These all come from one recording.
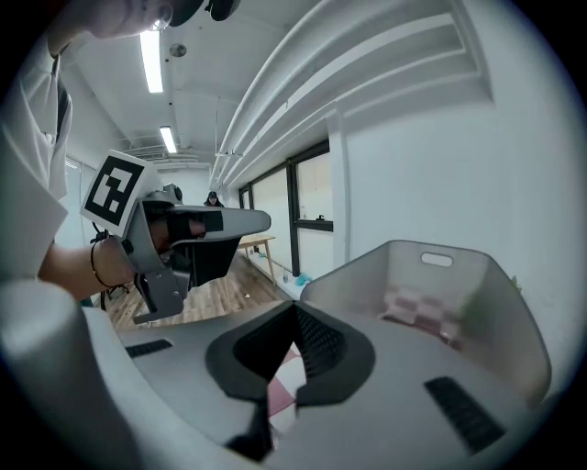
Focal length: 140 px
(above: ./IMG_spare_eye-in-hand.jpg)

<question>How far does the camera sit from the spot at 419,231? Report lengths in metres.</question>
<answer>Around 0.56 m</answer>
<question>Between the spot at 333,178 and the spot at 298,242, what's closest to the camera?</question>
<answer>The spot at 333,178</answer>
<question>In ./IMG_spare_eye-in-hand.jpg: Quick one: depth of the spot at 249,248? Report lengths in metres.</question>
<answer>Around 3.03 m</answer>
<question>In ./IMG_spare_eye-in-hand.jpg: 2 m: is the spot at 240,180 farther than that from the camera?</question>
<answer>Yep</answer>
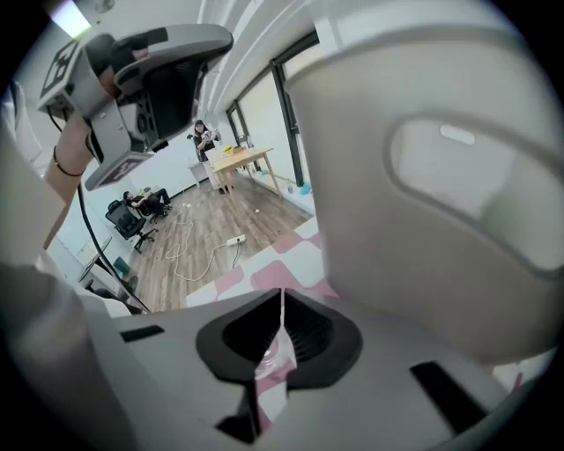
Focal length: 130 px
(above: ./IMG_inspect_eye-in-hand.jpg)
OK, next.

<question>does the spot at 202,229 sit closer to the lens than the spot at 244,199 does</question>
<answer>Yep</answer>
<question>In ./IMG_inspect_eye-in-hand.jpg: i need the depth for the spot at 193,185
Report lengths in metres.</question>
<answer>Around 3.38 m</answer>
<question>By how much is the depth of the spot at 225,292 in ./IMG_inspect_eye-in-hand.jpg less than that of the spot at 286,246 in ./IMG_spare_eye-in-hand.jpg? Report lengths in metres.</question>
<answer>1.85 m</answer>
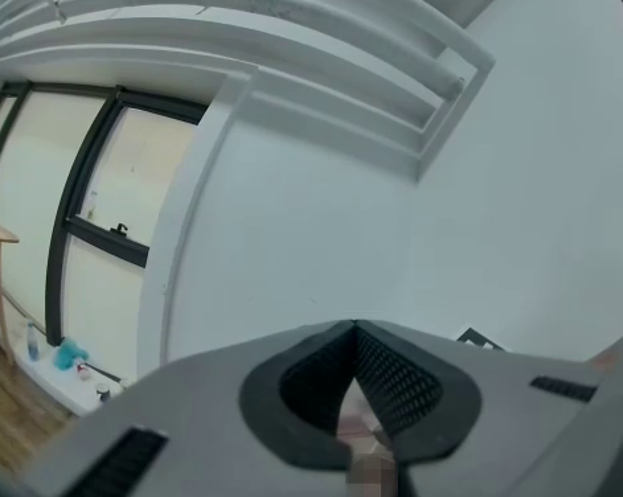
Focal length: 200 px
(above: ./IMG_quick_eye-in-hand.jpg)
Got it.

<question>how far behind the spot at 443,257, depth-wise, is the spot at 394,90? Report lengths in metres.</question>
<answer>Around 0.16 m</answer>
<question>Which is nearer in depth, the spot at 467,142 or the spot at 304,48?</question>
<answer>The spot at 467,142</answer>
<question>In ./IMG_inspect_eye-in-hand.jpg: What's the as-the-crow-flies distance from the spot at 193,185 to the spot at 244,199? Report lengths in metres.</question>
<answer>Around 2.45 m</answer>
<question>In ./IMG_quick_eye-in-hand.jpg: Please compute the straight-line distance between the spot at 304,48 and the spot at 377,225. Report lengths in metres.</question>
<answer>Around 0.93 m</answer>
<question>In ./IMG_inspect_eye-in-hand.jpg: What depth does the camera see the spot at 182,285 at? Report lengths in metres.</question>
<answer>Around 1.06 m</answer>
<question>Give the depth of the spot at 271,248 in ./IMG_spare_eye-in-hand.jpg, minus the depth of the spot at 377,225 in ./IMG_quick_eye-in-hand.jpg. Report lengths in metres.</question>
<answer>1.67 m</answer>
